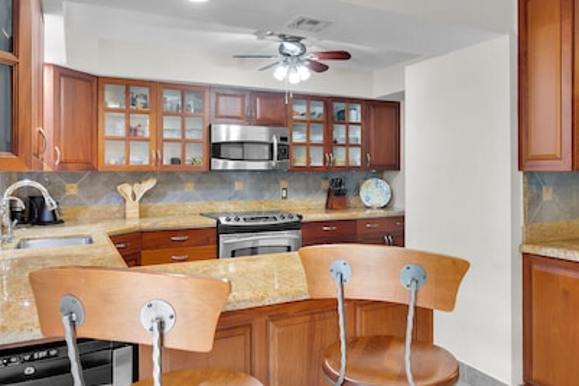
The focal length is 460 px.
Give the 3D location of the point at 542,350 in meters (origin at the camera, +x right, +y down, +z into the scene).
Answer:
(1.42, 0.88, 2.53)

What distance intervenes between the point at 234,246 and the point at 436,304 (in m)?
3.00

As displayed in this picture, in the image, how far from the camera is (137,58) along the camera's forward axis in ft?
13.0

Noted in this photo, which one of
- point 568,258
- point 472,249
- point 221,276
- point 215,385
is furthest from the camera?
point 472,249

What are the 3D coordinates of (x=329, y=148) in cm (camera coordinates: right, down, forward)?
(44, -49, 494)

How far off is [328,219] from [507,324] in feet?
7.13

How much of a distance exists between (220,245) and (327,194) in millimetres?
1640

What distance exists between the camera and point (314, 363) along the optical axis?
5.55 ft

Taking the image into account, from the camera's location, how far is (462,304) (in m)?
2.94

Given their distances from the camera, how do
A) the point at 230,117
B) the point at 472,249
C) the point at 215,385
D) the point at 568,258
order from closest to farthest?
the point at 215,385 → the point at 568,258 → the point at 472,249 → the point at 230,117

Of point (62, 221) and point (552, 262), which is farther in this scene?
point (62, 221)

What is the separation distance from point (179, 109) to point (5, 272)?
259 centimetres

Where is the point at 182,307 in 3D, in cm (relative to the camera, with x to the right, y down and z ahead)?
(-21, 23, 96)

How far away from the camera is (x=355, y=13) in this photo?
88.1 inches

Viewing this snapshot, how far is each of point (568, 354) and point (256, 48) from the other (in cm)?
316

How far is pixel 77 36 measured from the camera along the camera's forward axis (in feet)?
12.0

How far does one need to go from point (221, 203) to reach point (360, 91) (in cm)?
188

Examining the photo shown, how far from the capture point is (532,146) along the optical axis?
2.55m

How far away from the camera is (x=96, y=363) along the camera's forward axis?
136 cm

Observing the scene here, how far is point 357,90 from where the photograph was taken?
15.9ft

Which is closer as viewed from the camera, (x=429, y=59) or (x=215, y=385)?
(x=215, y=385)

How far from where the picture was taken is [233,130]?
439 centimetres

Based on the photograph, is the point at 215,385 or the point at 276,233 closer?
the point at 215,385
